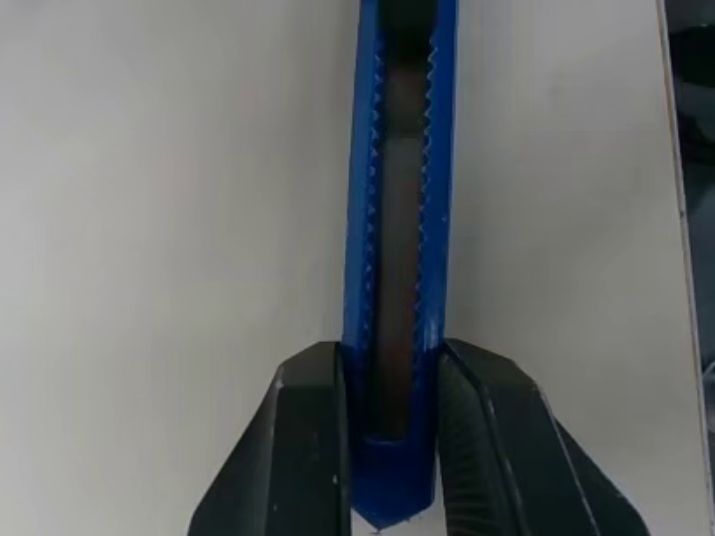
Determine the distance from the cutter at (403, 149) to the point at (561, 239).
2.9cm.

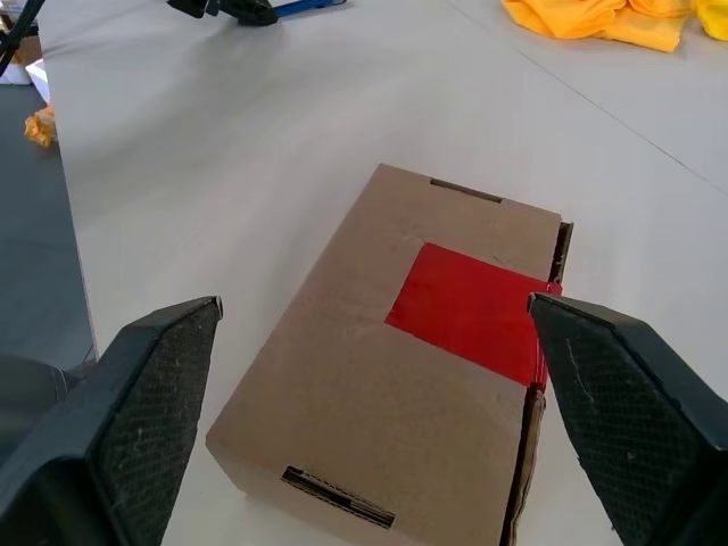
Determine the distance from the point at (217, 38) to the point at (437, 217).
35.0cm.

